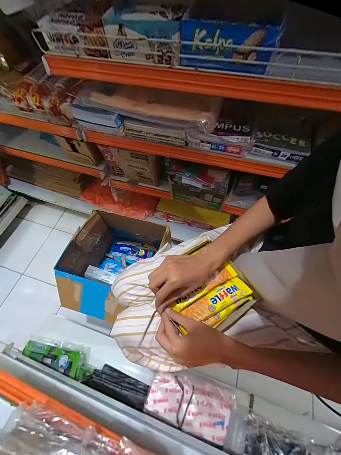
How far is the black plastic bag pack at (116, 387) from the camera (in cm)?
62.0
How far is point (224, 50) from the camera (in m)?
0.311
